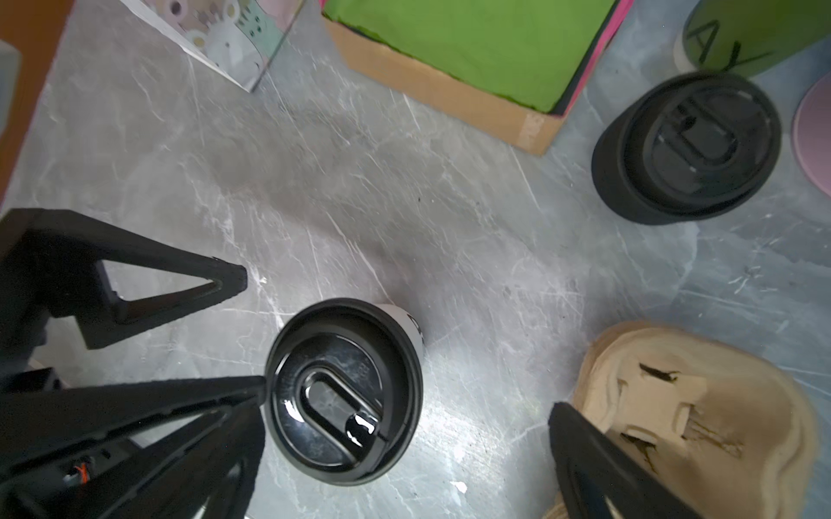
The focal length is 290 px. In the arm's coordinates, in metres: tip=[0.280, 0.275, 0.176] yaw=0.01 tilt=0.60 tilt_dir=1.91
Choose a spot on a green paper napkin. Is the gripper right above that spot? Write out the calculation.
Green paper napkin: at (472, 40)
Spot straight below the gripper: (447, 336)
Offset right in the picture: about 0.023 m
Offset up in the picture: about 0.213 m
Picture right, in the arm's axes = (cos(yaw), sin(yaw)) = (cos(0.01), sin(0.01)) = (1.000, 0.010)
Picture up, in the arm's axes = (-sin(yaw), cos(yaw)) = (-0.010, 1.000)
Move = offset right * picture right + offset up * picture up = 0.023 * (1.000, 0.010) + 0.213 * (-0.010, 1.000) = (0.021, 0.213) m
Target = tip + move = (0.280, 0.275) + (0.021, 0.213) = (0.301, 0.488) m
Distance to move = sqrt(0.021^2 + 0.213^2) = 0.214 m
Lined up (within 0.02 m)? 0.214 >= 0.02, so no
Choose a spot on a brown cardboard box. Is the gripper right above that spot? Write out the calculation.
Brown cardboard box: at (449, 94)
Spot straight below the gripper: (447, 336)
Offset right in the picture: about 0.005 m
Offset up in the picture: about 0.181 m
Picture right, in the arm's axes = (cos(yaw), sin(yaw)) = (cos(0.01), sin(0.01)) = (1.000, 0.010)
Picture up, in the arm's axes = (-sin(yaw), cos(yaw)) = (-0.010, 1.000)
Move = offset right * picture right + offset up * picture up = 0.005 * (1.000, 0.010) + 0.181 * (-0.010, 1.000) = (0.003, 0.181) m
Target = tip + move = (0.280, 0.275) + (0.003, 0.181) = (0.283, 0.456) m
Distance to move = sqrt(0.003^2 + 0.181^2) = 0.181 m
Lined up (within 0.02 m)? 0.181 >= 0.02, so no
